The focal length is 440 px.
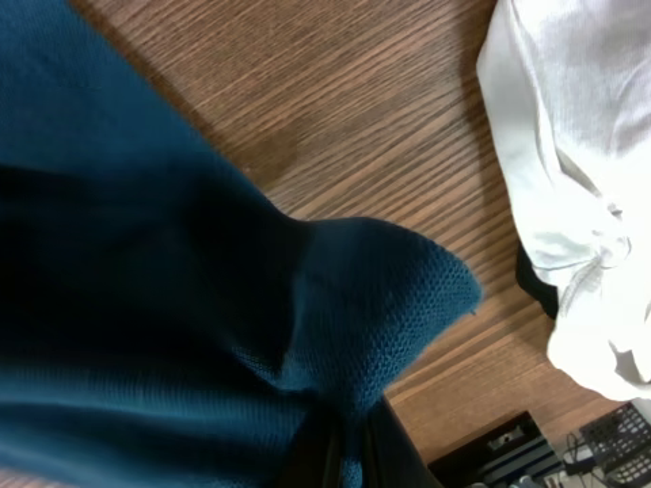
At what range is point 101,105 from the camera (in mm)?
154

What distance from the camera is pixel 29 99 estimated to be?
0.151 meters

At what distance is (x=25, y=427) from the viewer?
0.629 ft

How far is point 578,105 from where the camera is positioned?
0.149 m

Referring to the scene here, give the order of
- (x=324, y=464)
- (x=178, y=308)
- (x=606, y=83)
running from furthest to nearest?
(x=178, y=308) > (x=606, y=83) > (x=324, y=464)

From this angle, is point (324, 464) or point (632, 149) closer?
point (324, 464)

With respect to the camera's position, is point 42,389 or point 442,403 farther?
point 442,403

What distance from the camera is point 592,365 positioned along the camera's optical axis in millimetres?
238

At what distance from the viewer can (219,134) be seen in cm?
16.6

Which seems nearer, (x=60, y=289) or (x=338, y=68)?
(x=338, y=68)

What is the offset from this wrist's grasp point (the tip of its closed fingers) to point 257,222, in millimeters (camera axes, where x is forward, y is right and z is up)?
(78, -33, 43)

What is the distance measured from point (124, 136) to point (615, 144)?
0.580 ft

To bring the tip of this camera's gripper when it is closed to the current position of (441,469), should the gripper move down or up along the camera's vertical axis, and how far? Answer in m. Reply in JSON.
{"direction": "down", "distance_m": 0.126}

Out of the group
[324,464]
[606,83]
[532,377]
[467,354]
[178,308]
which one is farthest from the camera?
[532,377]

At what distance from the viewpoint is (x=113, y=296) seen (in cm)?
18.2

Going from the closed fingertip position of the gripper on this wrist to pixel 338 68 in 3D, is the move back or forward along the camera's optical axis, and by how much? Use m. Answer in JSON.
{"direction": "forward", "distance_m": 0.063}

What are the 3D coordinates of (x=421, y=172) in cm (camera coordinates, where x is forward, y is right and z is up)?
(18.5, 4.1, 3.0)

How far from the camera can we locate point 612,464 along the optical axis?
159.9 centimetres

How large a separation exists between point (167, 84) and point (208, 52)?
0.71 inches

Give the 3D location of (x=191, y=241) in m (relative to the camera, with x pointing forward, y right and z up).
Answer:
(0.179, -0.053, 0.001)

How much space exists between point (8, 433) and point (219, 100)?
0.544 ft

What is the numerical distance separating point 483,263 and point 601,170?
0.244 feet

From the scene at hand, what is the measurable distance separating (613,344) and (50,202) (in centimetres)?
27.6

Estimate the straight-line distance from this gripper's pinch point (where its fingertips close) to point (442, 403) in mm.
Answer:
205

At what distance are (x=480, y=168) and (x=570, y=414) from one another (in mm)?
224

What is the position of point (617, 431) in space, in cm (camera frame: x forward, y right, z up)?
(157.7, 110.9, -71.3)

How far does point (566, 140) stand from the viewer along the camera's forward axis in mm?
156
